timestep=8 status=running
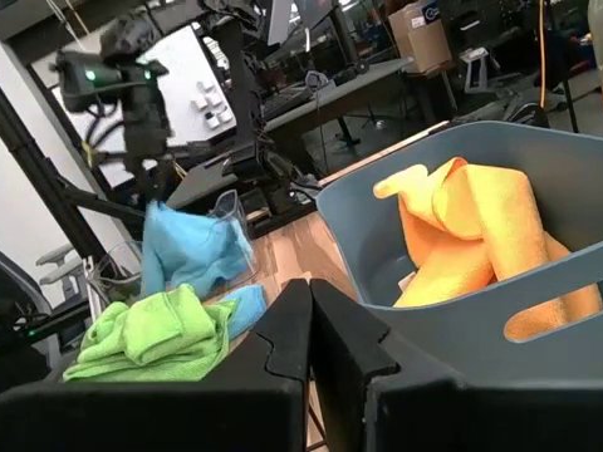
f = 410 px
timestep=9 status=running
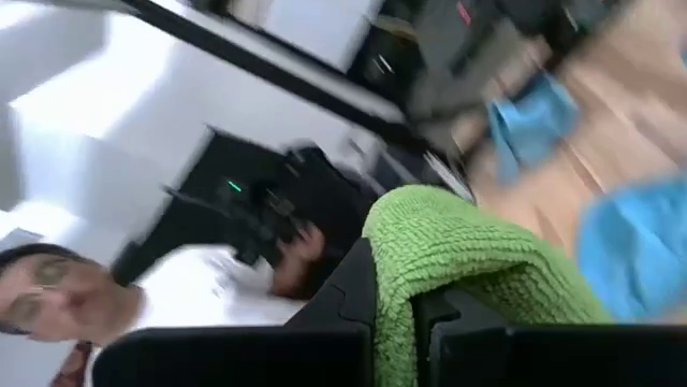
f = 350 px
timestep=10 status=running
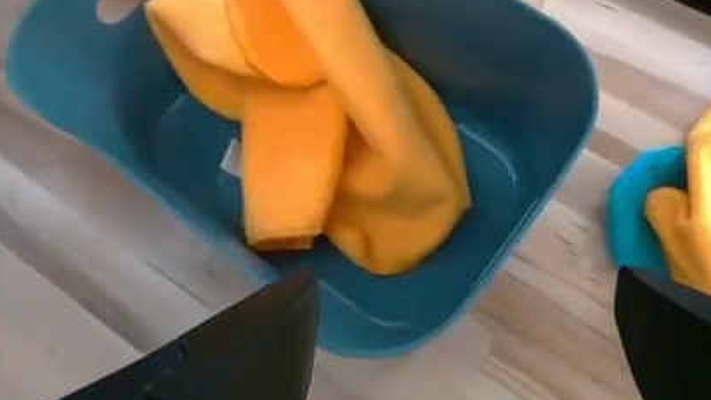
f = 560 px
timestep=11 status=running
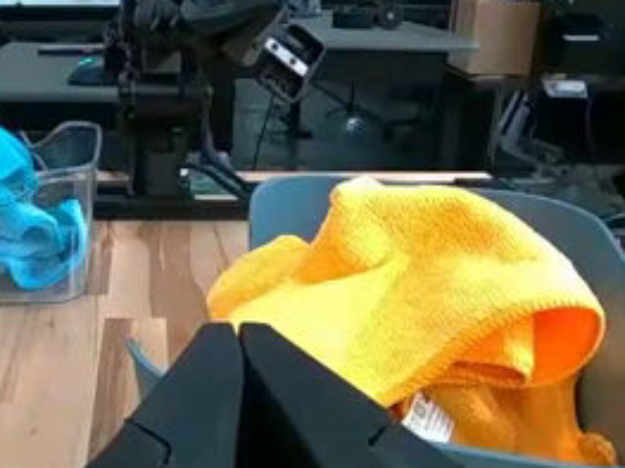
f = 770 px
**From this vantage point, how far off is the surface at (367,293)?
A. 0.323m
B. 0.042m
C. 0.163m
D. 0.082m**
A

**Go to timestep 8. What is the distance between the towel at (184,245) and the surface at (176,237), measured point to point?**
0.016m.

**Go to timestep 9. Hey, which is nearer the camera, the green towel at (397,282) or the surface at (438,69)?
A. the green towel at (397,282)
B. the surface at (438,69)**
A

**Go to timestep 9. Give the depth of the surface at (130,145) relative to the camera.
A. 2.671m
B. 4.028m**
A

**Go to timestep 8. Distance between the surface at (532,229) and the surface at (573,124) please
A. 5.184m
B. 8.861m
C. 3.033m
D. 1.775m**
C

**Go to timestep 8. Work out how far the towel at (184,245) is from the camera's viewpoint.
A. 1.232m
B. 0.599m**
B

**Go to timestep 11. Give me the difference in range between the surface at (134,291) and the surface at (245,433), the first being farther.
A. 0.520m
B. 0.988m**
A

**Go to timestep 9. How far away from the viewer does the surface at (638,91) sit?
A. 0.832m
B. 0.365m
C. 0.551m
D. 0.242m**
C

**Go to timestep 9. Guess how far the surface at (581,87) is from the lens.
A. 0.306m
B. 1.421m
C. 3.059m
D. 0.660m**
D

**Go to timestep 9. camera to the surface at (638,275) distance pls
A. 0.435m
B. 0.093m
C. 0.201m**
A

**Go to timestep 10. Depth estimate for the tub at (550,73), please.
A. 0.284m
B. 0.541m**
A

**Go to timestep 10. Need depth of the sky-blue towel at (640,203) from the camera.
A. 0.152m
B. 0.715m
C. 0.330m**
C

